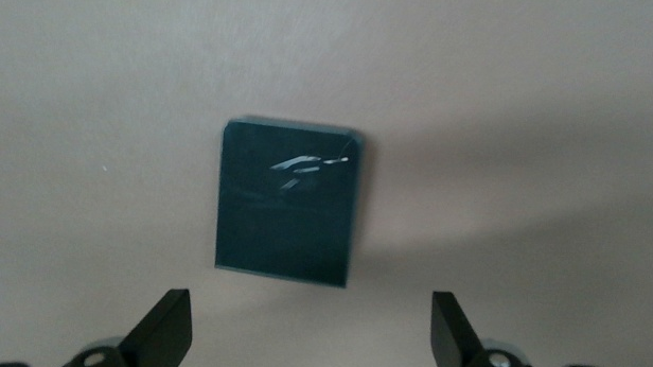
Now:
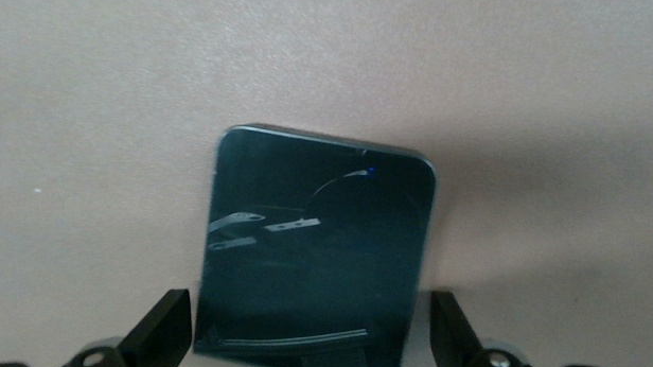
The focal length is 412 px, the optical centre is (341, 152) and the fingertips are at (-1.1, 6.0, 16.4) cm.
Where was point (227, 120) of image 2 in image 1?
[227, 114]
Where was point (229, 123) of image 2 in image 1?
[229, 116]
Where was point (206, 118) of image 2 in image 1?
[210, 113]
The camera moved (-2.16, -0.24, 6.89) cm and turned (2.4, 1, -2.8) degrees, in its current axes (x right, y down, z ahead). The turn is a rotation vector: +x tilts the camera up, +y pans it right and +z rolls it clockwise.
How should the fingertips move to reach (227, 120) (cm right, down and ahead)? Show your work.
Match in image 1: (227, 114)
Lens distortion: small
Corrected for the turn = (227, 114) rotated by (-2.4, -1, 2.8) degrees = (221, 125)
Disparity in x = 221 - 227 = -6 px, too small to triangulate
Depth by eye ≈ 15.0 cm
Right of the camera = (x - centre x) × depth / focal length = (227 - 341) × 15.0 / 412 = -4.2 cm
Down from the camera = (y - centre y) × depth / focal length = (120 - 152) × 15.0 / 412 = -1.2 cm
Offset = (right, down, depth) - fingertips = (-4.2, -1.2, 15.0) - (-1.1, 6.0, 16.4) = (-3.1, -7.2, -1.4) cm
Between the fingers? no
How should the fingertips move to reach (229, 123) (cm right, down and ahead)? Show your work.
Match in image 1: (229, 116)
Lens distortion: small
Corrected for the turn = (229, 116) rotated by (-2.4, -1, 2.8) degrees = (223, 128)
Disparity in x = 223 - 229 = -6 px, too small to triangulate
Depth by eye ≈ 15.0 cm
Right of the camera = (x - centre x) × depth / focal length = (229 - 341) × 15.0 / 412 = -4.1 cm
Down from the camera = (y - centre y) × depth / focal length = (123 - 152) × 15.0 / 412 = -1.1 cm
Offset = (right, down, depth) - fingertips = (-4.1, -1.1, 15.0) - (-1.1, 6.0, 16.4) = (-3.0, -7.1, -1.4) cm
Between the fingers? no
